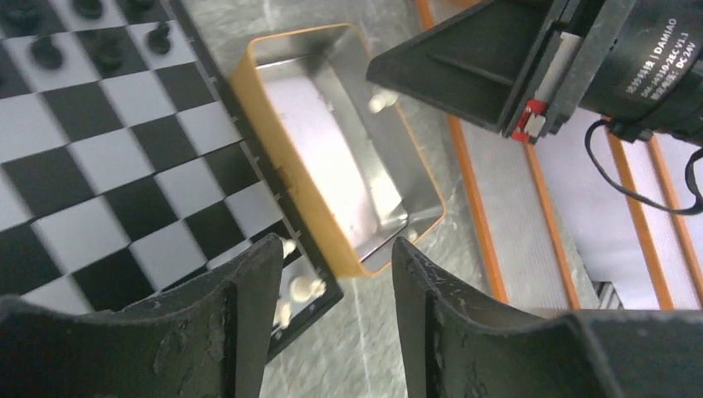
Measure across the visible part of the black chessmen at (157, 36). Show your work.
Physical size ≈ 2.1 cm
Opposite edges: (157, 24), (159, 54)
Apparent size = sqrt((159 - 157)^2 + (54 - 24)^2) = 30 px
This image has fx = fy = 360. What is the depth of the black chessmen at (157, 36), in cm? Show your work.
Depth = focal length * physical size / apparent size = 360 * 2.1 / 30 = 25.2 cm
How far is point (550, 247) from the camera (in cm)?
51.8
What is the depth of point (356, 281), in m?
0.313
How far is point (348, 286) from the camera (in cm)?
30.7
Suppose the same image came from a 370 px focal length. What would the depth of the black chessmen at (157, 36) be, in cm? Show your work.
Depth = focal length * physical size / apparent size = 370 * 2.1 / 30 = 25.9 cm
